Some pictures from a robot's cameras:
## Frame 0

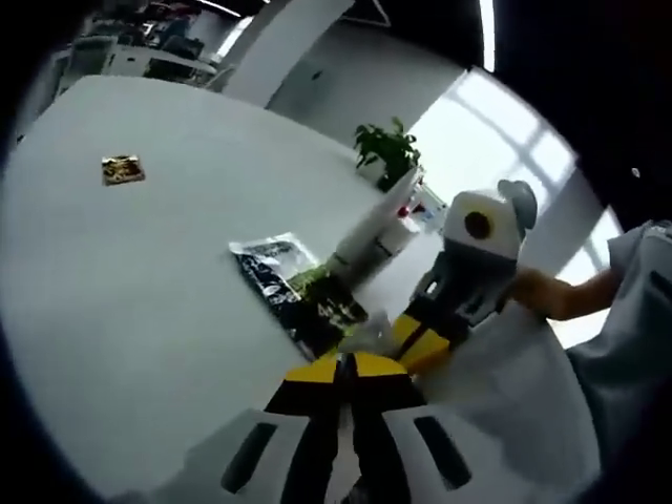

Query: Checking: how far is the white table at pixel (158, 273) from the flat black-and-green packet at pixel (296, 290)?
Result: 0.148 meters.
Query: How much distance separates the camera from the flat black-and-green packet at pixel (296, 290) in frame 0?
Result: 0.240 meters.
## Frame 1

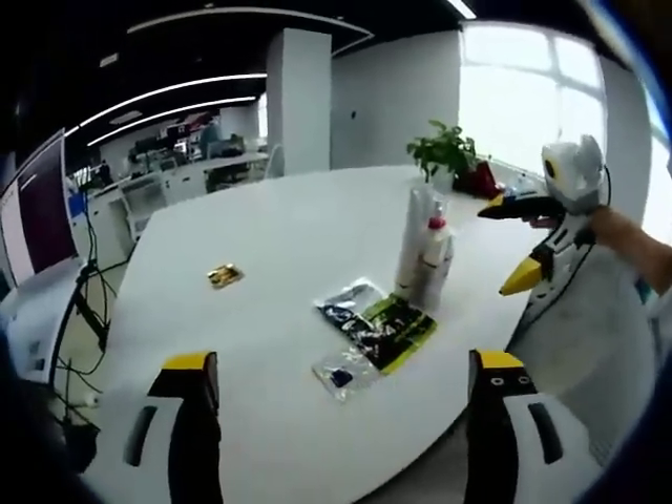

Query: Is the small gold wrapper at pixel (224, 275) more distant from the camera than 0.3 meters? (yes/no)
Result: Yes.
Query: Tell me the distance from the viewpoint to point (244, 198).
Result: 0.816 meters.
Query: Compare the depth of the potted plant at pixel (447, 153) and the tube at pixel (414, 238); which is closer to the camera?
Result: The tube.
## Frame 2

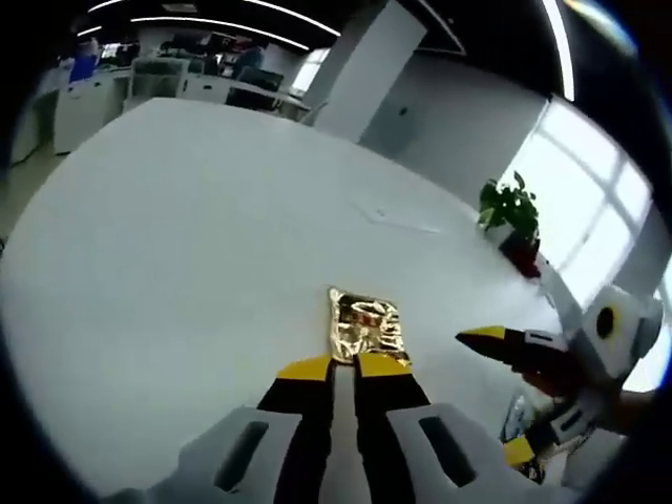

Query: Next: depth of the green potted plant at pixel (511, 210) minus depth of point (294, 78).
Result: -3.434 meters.
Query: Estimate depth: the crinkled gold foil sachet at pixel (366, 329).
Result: 0.151 meters.
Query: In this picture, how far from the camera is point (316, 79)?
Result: 2.236 meters.
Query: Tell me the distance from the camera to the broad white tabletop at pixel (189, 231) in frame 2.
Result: 0.140 meters.
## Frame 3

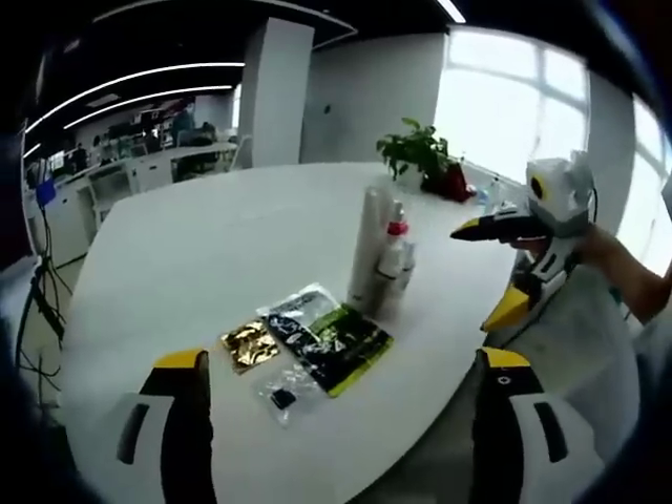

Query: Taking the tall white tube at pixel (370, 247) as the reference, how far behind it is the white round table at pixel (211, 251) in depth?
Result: 0.141 meters.
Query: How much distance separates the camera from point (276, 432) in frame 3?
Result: 0.161 meters.
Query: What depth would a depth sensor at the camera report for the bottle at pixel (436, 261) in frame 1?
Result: 0.289 meters.
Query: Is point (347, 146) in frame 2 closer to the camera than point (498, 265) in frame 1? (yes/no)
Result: No.
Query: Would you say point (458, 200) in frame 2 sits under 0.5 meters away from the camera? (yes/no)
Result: No.
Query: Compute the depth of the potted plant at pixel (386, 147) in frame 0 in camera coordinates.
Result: 0.944 meters.
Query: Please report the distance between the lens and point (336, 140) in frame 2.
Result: 0.726 meters.
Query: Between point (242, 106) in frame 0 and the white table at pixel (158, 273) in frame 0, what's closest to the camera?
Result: The white table at pixel (158, 273) in frame 0.
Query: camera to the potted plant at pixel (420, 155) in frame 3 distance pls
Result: 0.906 meters.
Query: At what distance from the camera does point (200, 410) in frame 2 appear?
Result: 0.067 meters.
